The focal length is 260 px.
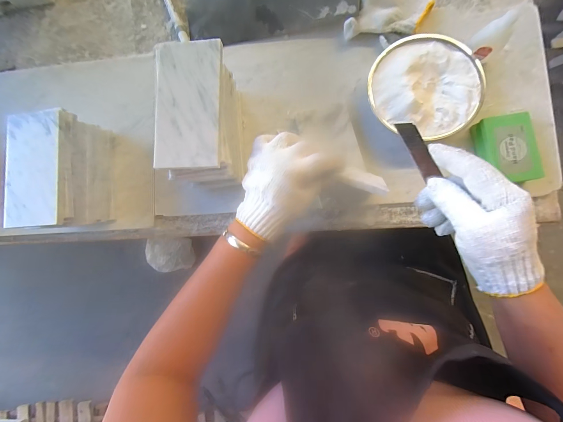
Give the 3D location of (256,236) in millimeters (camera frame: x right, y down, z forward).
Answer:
(-29, 29, 297)

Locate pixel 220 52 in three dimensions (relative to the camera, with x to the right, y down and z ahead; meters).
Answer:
(-0.071, -0.185, 0.302)

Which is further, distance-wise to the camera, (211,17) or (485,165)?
(211,17)

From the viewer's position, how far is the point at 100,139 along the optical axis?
1.338ft

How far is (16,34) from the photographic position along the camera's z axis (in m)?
0.49

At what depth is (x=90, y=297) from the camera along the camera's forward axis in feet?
4.29

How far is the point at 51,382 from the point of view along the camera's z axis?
1.13 meters

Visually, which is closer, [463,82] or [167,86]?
[167,86]

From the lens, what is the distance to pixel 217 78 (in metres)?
0.30

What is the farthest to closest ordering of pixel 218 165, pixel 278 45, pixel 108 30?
pixel 108 30, pixel 278 45, pixel 218 165

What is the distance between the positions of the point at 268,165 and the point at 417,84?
24.0cm

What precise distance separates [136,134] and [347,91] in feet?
1.15

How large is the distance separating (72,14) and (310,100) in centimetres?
47.4

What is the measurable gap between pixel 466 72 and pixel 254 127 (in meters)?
0.31

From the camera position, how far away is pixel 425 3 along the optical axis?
0.38m

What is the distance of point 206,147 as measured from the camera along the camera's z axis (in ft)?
0.96

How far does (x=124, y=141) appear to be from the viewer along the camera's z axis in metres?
0.44

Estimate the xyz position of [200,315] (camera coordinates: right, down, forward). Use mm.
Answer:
(-94, 122, 302)

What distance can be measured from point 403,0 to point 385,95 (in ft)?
0.53

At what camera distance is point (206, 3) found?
42.3 cm

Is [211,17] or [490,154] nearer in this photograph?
[490,154]

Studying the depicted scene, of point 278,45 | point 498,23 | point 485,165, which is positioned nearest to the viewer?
point 485,165

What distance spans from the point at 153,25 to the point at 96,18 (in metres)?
0.11
